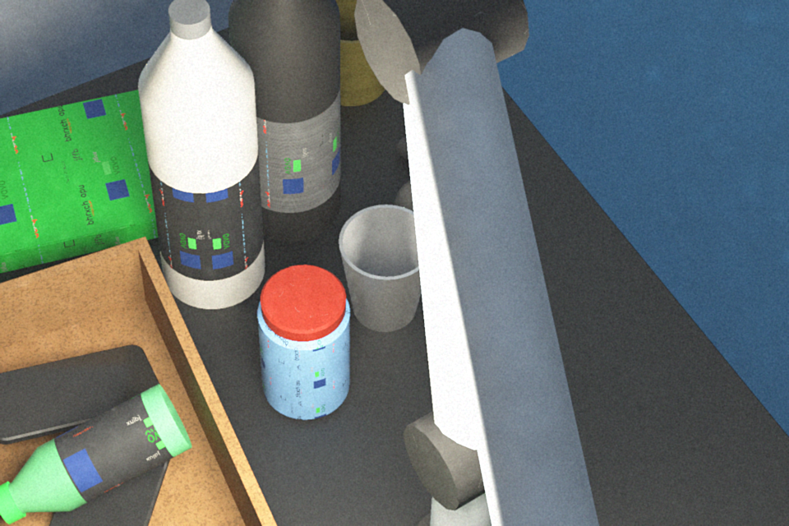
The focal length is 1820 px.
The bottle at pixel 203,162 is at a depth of 1.4 meters.
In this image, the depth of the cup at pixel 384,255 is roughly 1.5 meters.
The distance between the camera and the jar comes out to 1.4 meters.
